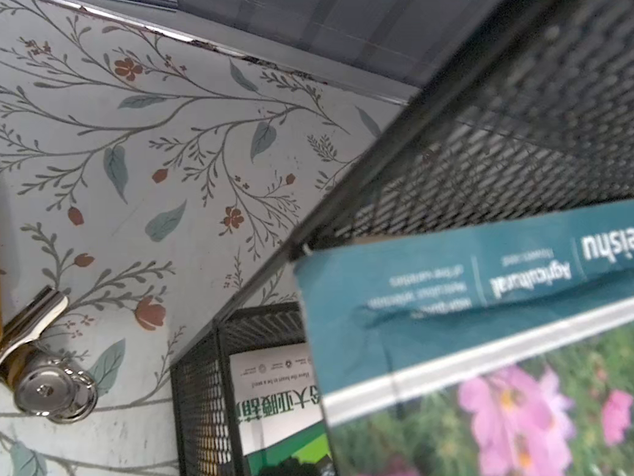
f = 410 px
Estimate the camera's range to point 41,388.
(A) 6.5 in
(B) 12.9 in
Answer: (A) 6.5 in
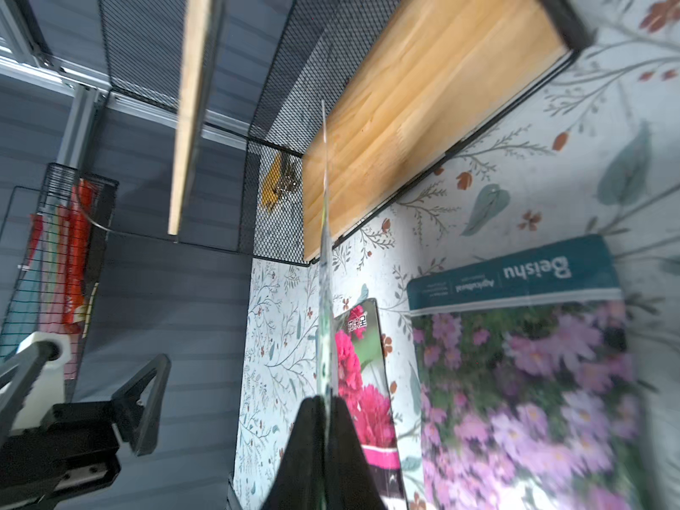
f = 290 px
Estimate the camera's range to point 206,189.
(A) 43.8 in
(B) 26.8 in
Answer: (B) 26.8 in
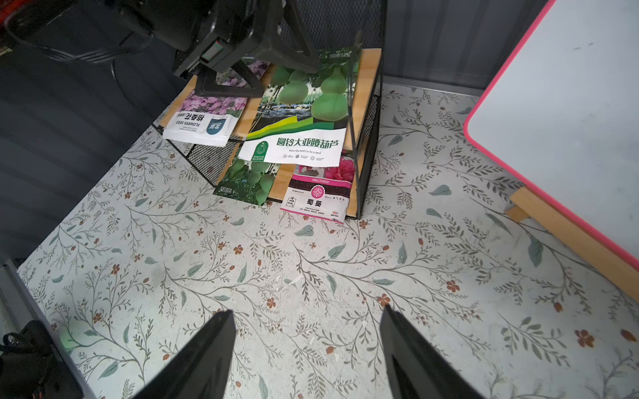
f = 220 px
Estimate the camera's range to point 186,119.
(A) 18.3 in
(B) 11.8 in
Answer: (B) 11.8 in
